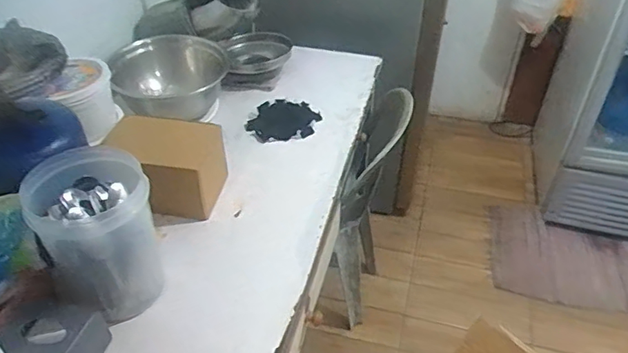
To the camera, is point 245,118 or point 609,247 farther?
point 609,247

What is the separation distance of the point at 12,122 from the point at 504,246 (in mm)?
1661

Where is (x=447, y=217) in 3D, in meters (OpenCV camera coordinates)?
(0.573, 0.176, 2.236)

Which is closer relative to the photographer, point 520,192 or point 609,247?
point 609,247

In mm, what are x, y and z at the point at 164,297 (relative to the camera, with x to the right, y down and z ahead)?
(-252, 204, 878)

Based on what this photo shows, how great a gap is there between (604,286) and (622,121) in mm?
655

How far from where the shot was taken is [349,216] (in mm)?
1446

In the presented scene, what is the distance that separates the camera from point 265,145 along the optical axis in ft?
3.83

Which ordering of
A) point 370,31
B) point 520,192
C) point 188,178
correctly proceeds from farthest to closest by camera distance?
1. point 520,192
2. point 370,31
3. point 188,178

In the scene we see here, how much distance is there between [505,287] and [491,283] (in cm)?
4.7

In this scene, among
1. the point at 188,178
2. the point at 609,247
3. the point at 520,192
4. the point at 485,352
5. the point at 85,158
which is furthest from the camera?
the point at 520,192

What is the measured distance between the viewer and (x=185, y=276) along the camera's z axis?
91.6 cm

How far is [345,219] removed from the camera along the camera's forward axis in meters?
1.46

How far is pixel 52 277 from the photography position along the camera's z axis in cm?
75.0

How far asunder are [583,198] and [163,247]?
5.178 feet

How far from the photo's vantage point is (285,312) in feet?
2.75

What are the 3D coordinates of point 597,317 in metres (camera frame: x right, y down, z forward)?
(0.957, 0.477, 1.762)

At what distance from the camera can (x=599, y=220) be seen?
1928 millimetres

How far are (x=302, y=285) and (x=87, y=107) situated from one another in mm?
511

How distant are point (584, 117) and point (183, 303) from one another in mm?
1475

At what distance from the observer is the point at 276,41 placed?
4.660ft

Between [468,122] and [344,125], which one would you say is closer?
[344,125]

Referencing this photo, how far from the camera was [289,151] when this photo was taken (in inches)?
45.76
